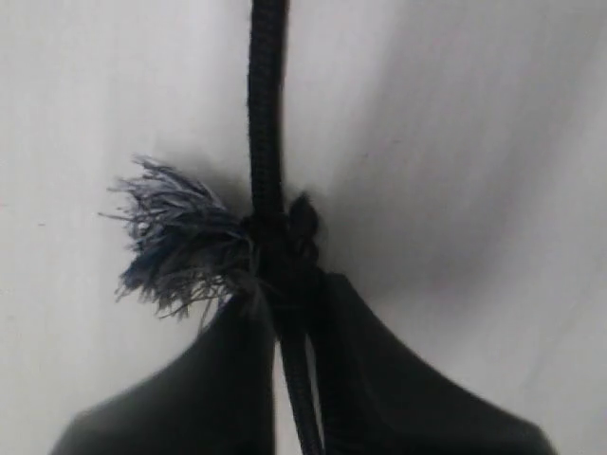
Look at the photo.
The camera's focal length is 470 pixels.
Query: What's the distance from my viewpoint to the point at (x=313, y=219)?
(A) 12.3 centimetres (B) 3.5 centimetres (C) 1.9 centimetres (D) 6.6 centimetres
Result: (A)
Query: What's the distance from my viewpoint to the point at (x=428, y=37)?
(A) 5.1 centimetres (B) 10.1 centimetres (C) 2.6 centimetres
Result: (B)
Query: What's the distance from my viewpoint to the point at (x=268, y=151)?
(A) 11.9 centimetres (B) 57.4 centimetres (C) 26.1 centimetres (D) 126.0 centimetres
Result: (A)
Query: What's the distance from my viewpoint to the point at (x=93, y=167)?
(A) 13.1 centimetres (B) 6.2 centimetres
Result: (A)
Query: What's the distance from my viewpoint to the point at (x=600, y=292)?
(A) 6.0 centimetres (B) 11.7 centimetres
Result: (B)
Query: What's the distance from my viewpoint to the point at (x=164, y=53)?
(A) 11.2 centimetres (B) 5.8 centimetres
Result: (A)
